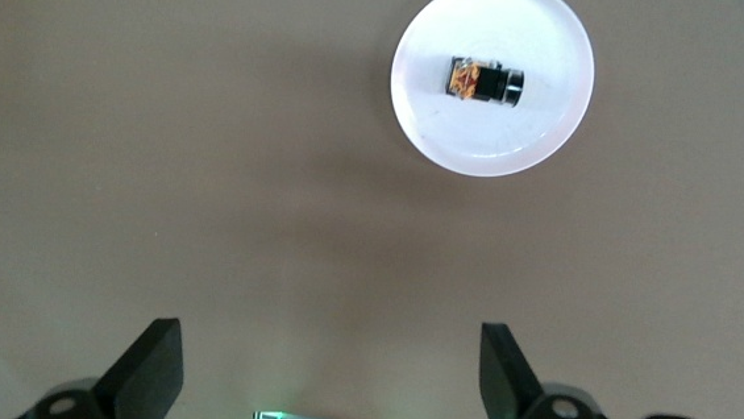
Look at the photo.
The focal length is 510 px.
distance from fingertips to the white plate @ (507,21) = 0.374m
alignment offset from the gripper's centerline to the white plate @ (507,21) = right by 0.140m, then up by 0.141m
